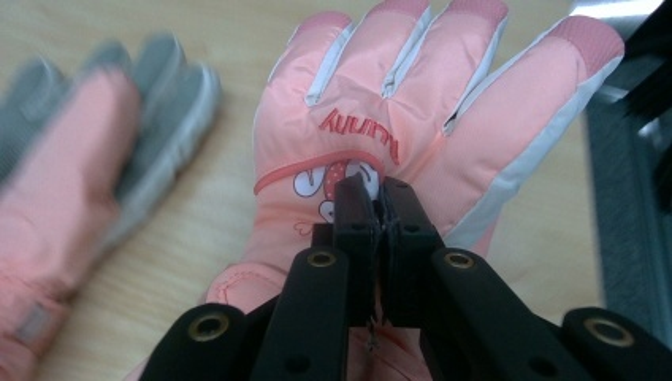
### Estimate how far from the lens the spot at pixel (43, 145) is. A rough figure will do.
About 15 centimetres.

### What depth would a depth sensor at the camera report for the spot at pixel (313, 264)? A rough figure will do.
7 centimetres or so.

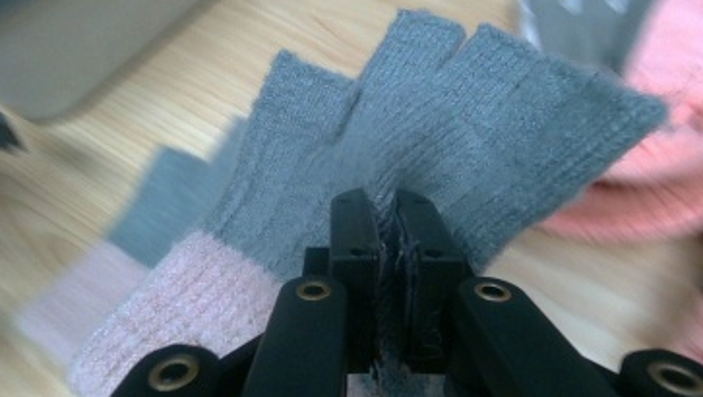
### Estimate how far from the lens the spot at pixel (132, 208) is. A rough figure will do.
About 22 centimetres.

### What depth would a depth sensor at the camera report for the spot at pixel (49, 349)? A rough figure will do.
19 centimetres or so.

